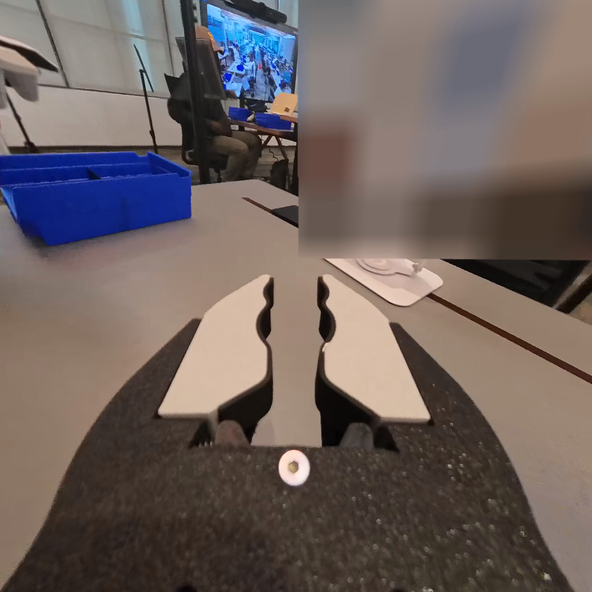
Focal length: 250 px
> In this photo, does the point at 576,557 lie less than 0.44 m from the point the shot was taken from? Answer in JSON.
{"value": true}
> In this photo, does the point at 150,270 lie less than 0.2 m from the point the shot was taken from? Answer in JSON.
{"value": false}
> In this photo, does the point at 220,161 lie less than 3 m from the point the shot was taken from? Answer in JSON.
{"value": true}
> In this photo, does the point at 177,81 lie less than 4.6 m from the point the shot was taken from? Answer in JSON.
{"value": true}
